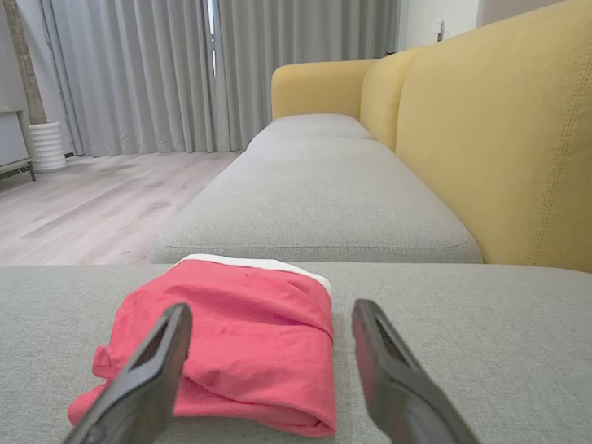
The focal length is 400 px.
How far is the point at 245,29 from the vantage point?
3549mm

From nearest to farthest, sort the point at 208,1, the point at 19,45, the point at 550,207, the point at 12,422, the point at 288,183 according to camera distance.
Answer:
the point at 12,422 → the point at 550,207 → the point at 288,183 → the point at 19,45 → the point at 208,1

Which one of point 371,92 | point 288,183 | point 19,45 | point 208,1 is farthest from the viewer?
point 208,1

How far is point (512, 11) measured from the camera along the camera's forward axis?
1453mm

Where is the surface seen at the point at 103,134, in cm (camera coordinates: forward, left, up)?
(381.1, 181.8, 83.0)

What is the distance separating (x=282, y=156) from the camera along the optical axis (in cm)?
119.5

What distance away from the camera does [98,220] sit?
1.926 metres

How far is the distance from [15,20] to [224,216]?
322.7 cm

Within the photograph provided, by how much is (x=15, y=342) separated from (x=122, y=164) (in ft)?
10.763

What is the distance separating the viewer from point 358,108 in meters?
2.787

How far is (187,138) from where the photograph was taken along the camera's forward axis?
380.5cm

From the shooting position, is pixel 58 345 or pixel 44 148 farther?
pixel 44 148

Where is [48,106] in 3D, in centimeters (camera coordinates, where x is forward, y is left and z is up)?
(354.3, 218.8, 102.5)

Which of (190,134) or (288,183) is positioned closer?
(288,183)

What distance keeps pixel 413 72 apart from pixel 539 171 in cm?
98.4

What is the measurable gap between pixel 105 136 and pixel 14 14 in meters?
1.160

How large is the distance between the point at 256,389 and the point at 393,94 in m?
1.614

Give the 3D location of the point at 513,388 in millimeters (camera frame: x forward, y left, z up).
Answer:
(263, -145, -111)

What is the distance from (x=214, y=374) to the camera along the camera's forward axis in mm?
207

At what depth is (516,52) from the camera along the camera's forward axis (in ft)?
2.248

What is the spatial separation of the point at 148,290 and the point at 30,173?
11.378ft

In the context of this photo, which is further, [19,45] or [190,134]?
[190,134]

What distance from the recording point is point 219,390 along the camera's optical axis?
205 millimetres
